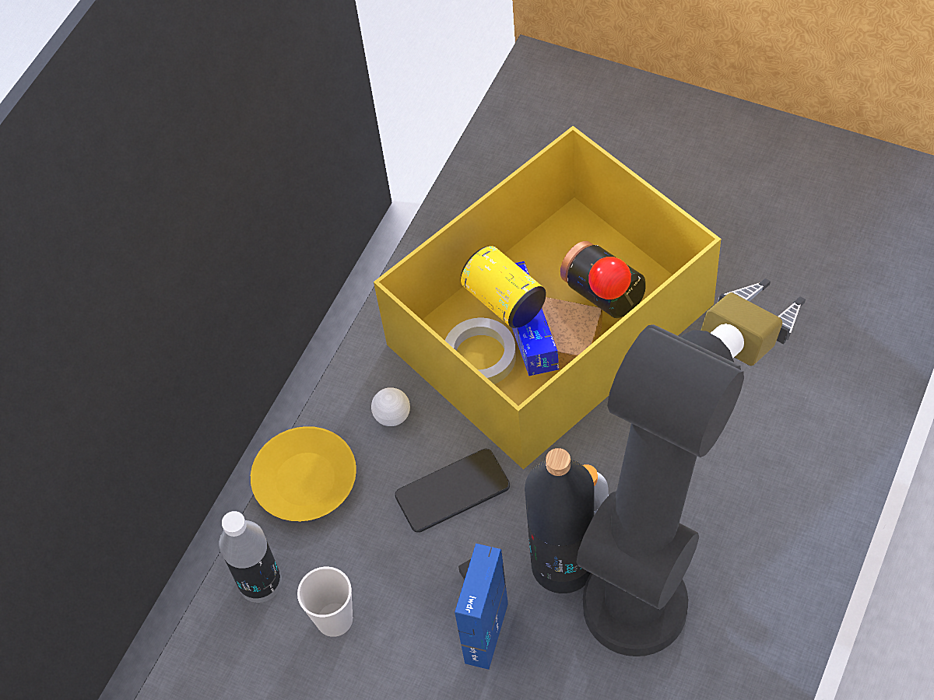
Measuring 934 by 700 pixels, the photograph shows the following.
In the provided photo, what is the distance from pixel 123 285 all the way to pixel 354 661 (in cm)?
70.6

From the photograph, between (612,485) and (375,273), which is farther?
(375,273)

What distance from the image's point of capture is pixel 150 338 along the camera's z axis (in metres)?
2.590

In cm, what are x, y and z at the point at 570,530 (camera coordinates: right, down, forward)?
(13.1, 22.8, 201.9)

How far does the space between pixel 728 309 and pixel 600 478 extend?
0.307 meters

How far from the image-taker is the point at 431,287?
94.30 inches

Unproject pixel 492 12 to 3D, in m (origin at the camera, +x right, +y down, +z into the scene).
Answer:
(0.058, -0.780, 3.676)

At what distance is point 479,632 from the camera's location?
2.028 metres

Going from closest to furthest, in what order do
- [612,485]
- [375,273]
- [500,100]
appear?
1. [612,485]
2. [500,100]
3. [375,273]

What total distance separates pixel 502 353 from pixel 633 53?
60.3 centimetres

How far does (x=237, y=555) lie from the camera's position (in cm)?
209.1

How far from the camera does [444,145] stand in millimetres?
3477

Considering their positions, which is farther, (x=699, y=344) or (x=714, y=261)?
(x=714, y=261)

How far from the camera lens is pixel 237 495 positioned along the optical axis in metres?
3.058

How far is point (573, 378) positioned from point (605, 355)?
0.216 feet

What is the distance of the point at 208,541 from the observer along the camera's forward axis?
3.011 m

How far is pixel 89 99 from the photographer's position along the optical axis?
2.191 meters

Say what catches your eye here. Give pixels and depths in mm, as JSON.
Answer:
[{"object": "ball", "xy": [390, 407], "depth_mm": 2302}]
